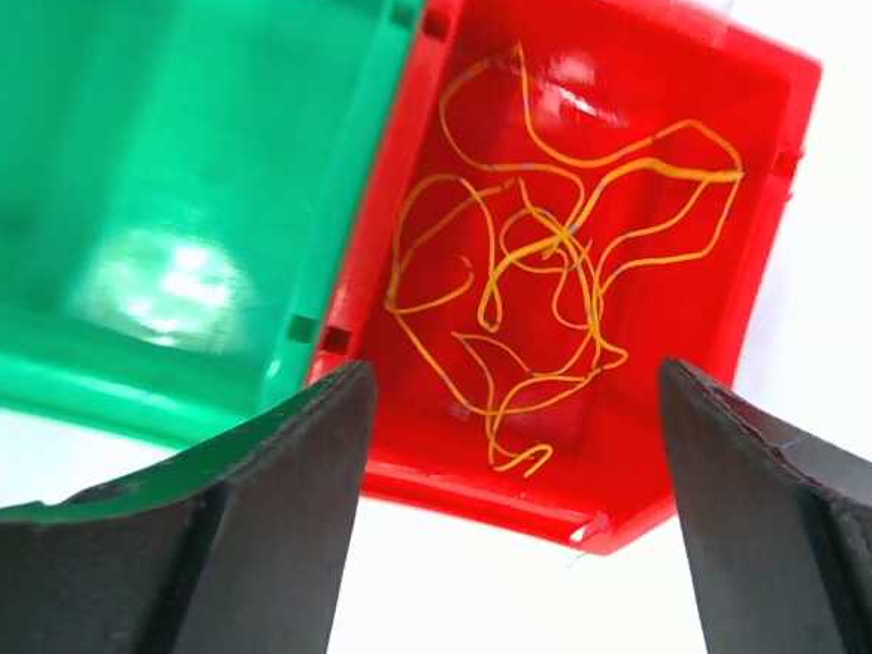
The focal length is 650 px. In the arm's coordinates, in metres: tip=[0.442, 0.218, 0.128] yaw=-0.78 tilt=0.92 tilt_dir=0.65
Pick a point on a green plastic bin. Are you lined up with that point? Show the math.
Green plastic bin: pixel (142, 79)
Going straight down, the gripper lands at: (465, 344)
Gap right in the image ≈ -0.117 m
Gap up in the image ≈ 0.095 m
Image right, in the arm's axes = (cos(yaw), sin(yaw)) = (cos(-0.78), sin(-0.78)) = (0.711, -0.703)
Image up, in the arm's axes = (-sin(yaw), cos(yaw)) = (0.703, 0.711)
Move = gap right · image right + gap up · image up = -0.117 · (0.711, -0.703) + 0.095 · (0.703, 0.711) = (-0.016, 0.150) m
Target = tip + move = (0.442, 0.218) + (-0.016, 0.150) = (0.426, 0.368) m
Length of the move = √((-0.016)² + 0.150²) = 0.151 m
Lined up (within 0.02 m)? 0.151 ≥ 0.02, so no
